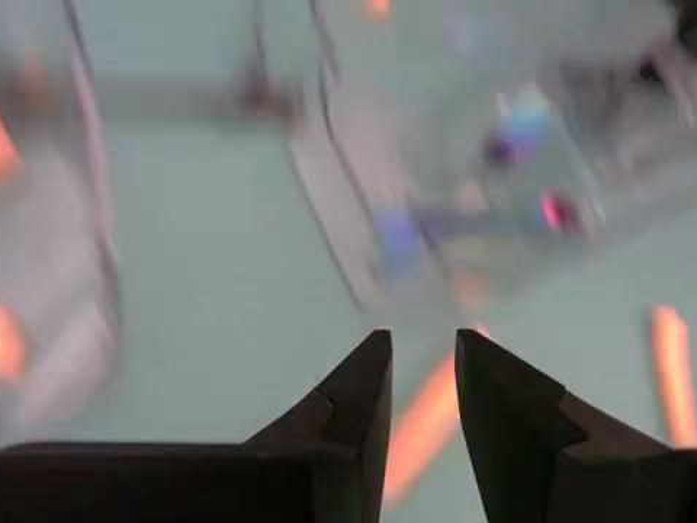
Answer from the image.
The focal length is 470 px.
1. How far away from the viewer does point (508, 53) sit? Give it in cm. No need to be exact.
41
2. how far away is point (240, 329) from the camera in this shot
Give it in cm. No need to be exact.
25
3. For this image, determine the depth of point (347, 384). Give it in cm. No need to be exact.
8
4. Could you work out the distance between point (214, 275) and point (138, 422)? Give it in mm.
80
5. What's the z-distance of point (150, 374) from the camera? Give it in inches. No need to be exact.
9
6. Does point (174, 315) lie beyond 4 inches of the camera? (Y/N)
Y
